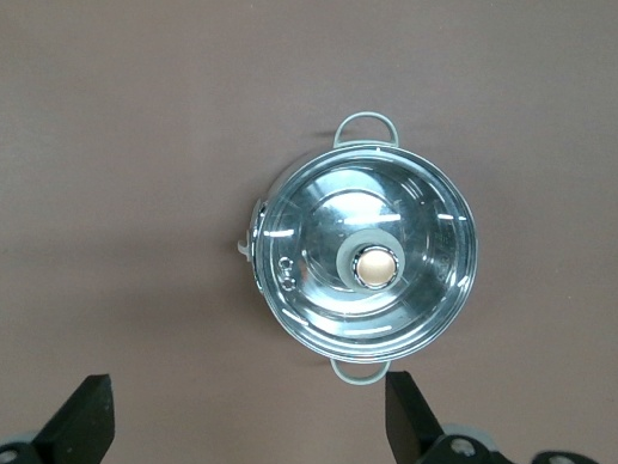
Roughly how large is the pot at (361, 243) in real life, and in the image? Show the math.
Actual size ≈ 24.7 cm
Edges: (291, 167), (437, 335)
Size in the image = √((437 - 291)² + (335 - 167)²) = 223 px
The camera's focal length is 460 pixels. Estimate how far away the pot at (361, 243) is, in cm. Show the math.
Depth = focal length · actual size / size in the image = 460 · 24.7 / 223 = 51.0 cm
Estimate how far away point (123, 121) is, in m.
0.62
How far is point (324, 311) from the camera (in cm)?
57.0
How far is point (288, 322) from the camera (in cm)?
51.7
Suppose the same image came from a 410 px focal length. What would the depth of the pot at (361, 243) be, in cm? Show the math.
Depth = focal length · actual size / size in the image = 410 · 24.7 / 223 = 45.4 cm
